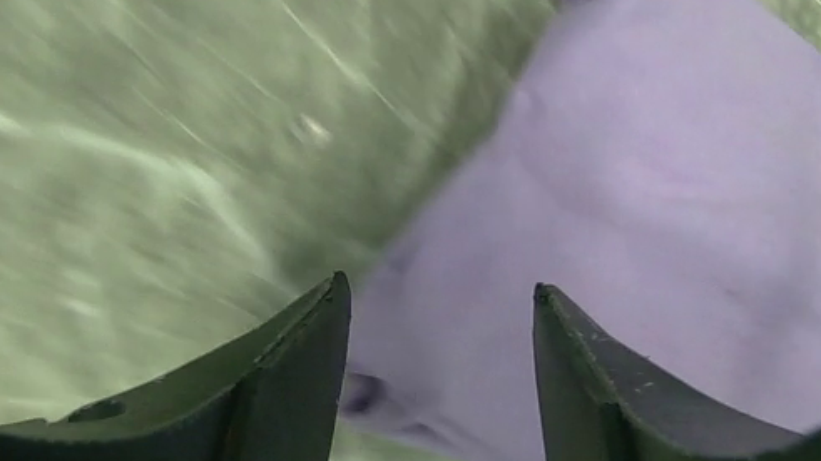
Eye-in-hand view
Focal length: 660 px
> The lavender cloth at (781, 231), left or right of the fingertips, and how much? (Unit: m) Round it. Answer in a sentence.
The horizontal offset in the image from the tool tip to the lavender cloth is 0.12 metres right.
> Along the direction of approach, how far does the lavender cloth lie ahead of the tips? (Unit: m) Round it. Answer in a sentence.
The fingertips would come level with the lavender cloth after a forward move of 0.07 metres.
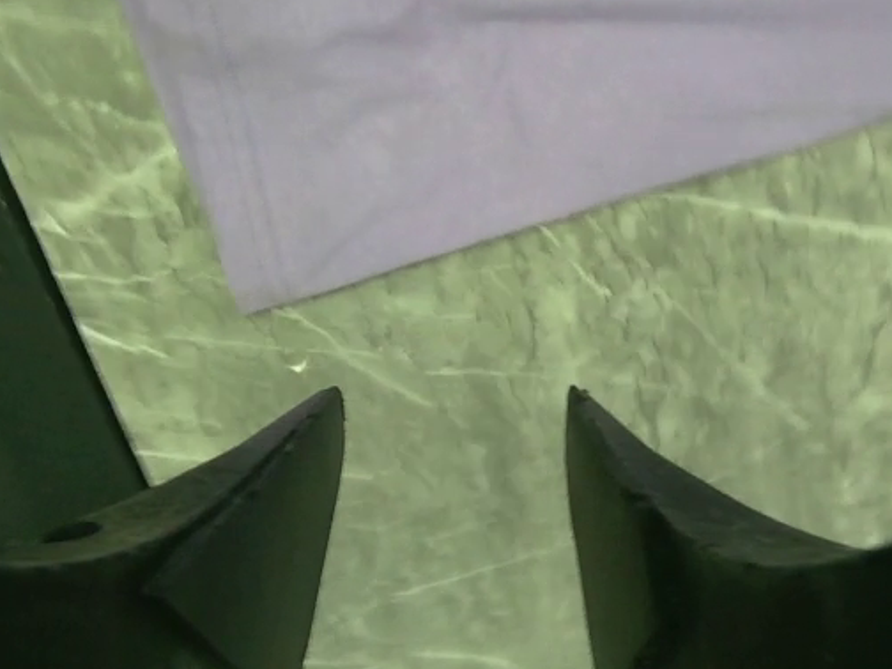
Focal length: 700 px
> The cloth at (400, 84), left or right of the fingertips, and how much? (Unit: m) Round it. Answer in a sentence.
The horizontal offset in the image from the tool tip to the cloth is 0.02 metres left.
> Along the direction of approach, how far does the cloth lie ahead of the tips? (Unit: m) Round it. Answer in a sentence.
The fingertips would come level with the cloth after a forward move of 0.13 metres.
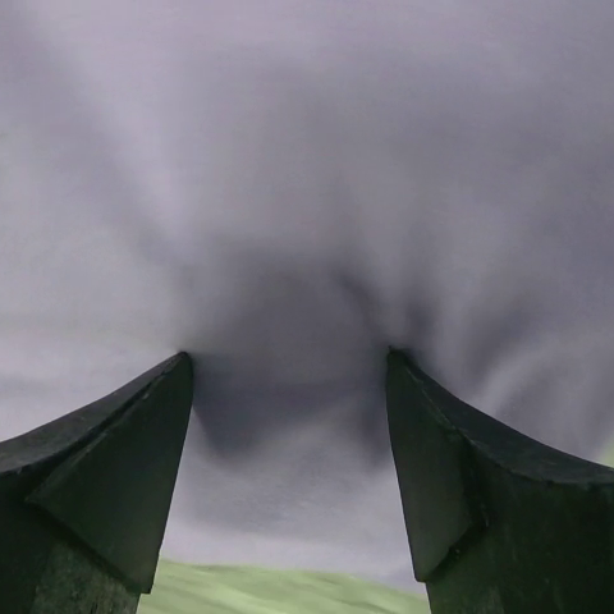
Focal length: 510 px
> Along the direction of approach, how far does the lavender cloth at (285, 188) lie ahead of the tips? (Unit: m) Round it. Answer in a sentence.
The fingertips would come level with the lavender cloth after a forward move of 0.02 metres.
